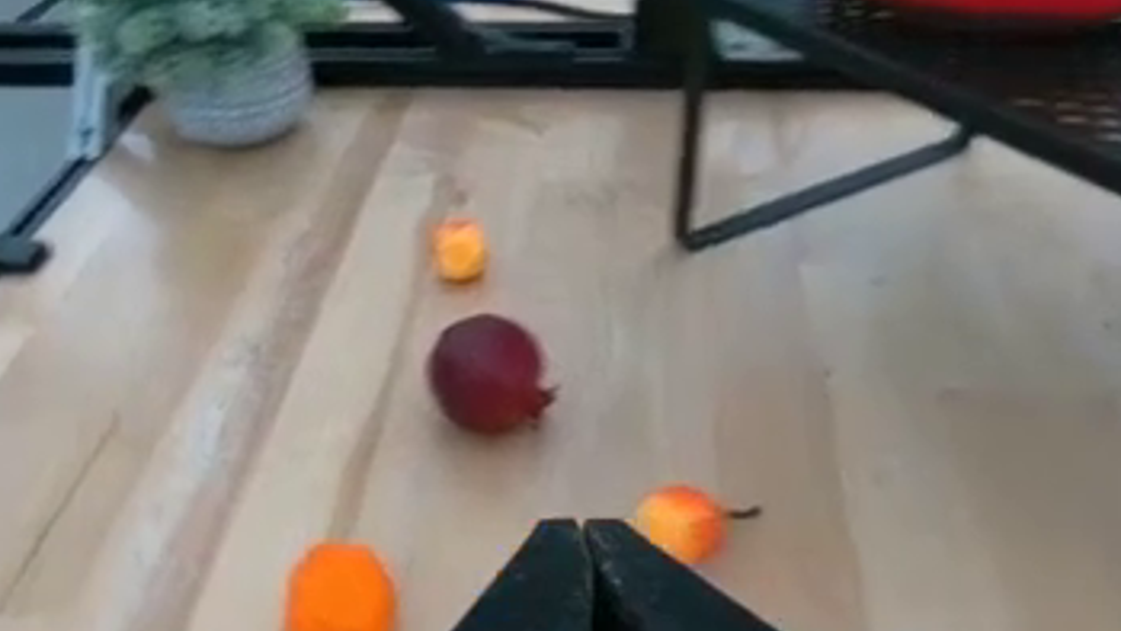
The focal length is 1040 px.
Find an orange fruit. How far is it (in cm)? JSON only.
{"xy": [337, 600], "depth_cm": 33.8}
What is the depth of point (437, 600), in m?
0.370
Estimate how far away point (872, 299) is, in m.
0.499
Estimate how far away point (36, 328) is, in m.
0.515
